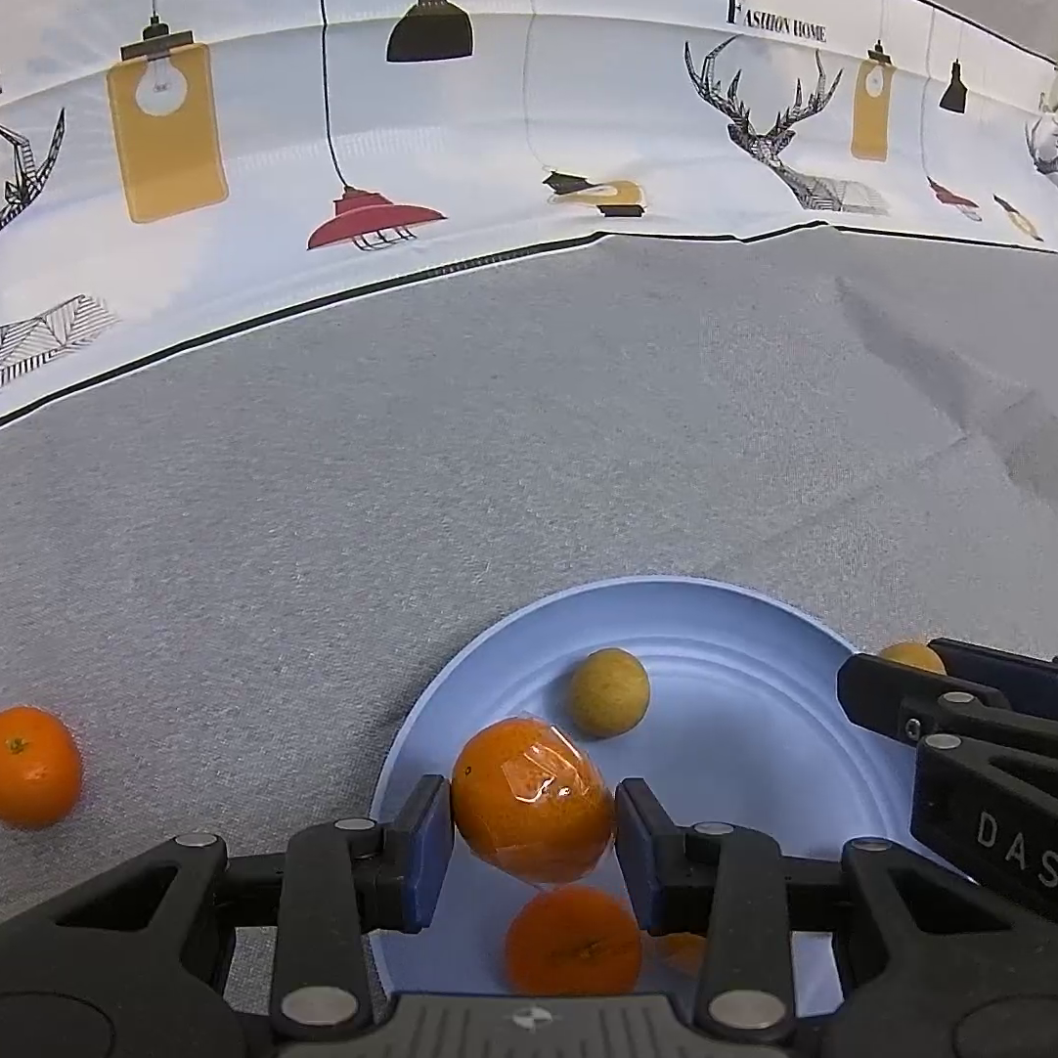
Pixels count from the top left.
A vertical line starts at the photo's centre and slides sideways. To reach a side edge without ever crossing the light blue plate at (742,747), which way should it slide, right or left?
Options: right | left
Answer: left
If this picture were projected onto a translucent screen, which side would the light blue plate at (742,747) be on for someone watching from behind it: right or left?
Options: right | left
Answer: left
